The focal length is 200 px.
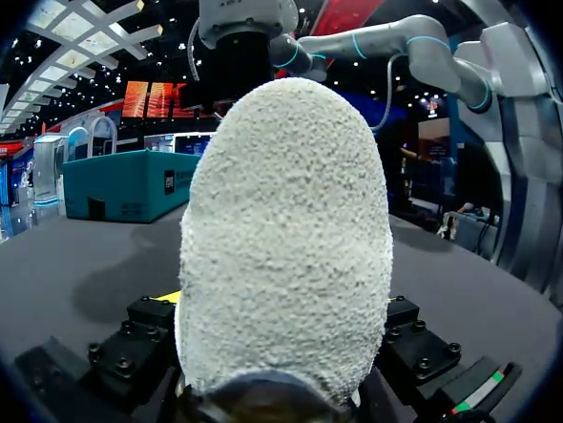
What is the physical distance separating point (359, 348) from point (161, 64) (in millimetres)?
6424

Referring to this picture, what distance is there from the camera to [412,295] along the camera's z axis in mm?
159

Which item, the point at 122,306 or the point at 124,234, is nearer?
the point at 122,306

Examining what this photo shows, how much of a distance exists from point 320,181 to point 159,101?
6.307 m

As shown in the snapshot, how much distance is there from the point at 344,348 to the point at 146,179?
1.294 ft

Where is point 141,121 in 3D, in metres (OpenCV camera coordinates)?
(-3.875, -2.520, 4.222)

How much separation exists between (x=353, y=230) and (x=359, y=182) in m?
0.013

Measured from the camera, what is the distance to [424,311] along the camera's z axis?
131 millimetres

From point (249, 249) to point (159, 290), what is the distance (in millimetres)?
159

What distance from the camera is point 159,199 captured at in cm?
37.0

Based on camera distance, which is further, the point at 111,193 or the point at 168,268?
the point at 111,193

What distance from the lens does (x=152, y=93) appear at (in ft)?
13.549

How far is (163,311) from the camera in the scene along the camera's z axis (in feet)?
0.204

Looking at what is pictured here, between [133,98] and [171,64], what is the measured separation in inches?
56.77

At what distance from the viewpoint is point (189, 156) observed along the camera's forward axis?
540 millimetres

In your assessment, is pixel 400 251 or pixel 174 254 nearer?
pixel 174 254

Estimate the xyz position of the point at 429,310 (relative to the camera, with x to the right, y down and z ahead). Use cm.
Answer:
(13.6, 9.0, 13.1)

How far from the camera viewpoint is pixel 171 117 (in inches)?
181.81

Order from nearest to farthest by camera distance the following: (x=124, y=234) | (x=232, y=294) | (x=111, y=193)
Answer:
1. (x=232, y=294)
2. (x=124, y=234)
3. (x=111, y=193)

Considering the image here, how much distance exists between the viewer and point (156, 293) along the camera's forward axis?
0.146m

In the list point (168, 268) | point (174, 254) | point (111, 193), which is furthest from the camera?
point (111, 193)

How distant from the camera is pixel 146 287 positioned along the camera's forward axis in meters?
0.150

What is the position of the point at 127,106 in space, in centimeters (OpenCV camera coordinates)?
(-433.2, -299.4, 386.9)
